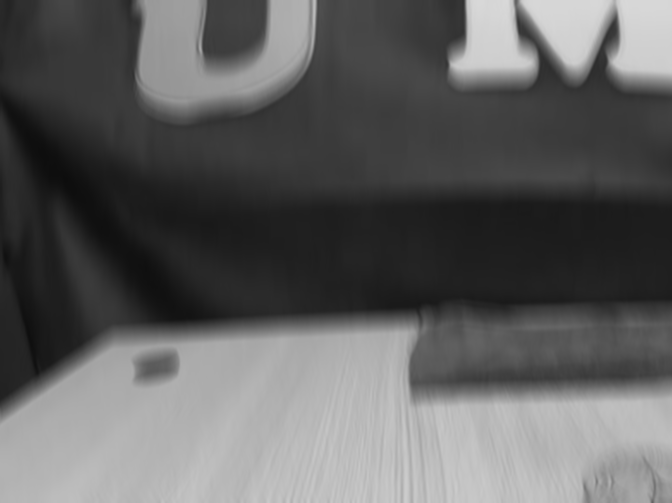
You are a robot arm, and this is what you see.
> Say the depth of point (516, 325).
0.540 m
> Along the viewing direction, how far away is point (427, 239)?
0.644 m
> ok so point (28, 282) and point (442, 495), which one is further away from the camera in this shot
point (28, 282)
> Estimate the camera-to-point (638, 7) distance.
0.550 m
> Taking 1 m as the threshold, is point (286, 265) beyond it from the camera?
no
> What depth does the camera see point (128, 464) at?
0.341 m
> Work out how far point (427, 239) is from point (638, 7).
0.449 m
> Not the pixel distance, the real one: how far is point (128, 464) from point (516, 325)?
0.404 m
